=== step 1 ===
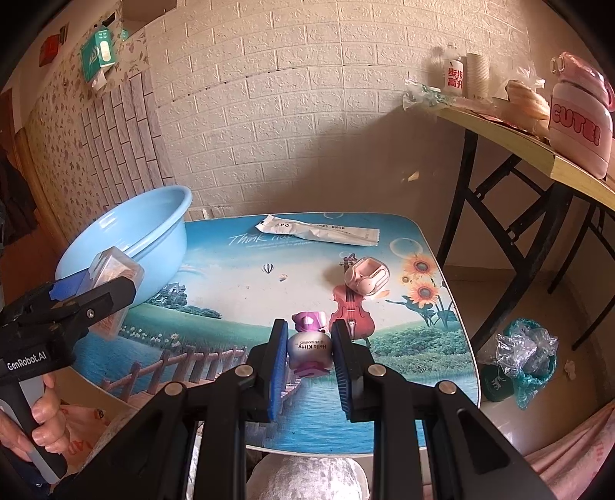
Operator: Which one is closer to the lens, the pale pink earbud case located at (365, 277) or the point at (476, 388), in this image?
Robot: the point at (476, 388)
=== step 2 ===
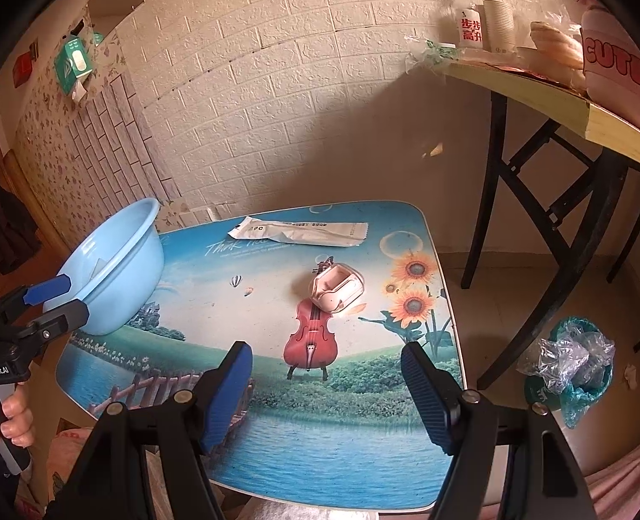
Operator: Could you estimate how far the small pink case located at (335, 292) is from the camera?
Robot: around 8.5 inches
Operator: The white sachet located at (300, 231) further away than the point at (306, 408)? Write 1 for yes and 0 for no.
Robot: 1
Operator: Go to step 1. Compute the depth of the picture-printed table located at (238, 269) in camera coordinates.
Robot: around 12.0 inches
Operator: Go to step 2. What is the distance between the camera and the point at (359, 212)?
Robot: around 13.6 inches
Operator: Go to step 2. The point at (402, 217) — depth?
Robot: around 12.5 inches
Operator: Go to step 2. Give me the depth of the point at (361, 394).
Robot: around 6.7 inches
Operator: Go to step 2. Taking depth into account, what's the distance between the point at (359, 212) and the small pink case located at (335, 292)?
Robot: around 6.5 inches
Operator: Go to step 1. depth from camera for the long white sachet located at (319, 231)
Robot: around 12.9 inches
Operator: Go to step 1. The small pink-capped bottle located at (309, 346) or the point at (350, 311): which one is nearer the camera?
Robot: the small pink-capped bottle located at (309, 346)
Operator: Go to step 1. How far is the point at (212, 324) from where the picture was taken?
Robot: around 9.3 inches
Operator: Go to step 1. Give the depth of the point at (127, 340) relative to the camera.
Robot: around 8.6 inches
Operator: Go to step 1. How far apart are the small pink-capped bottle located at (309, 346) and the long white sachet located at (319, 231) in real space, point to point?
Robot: around 9.5 inches
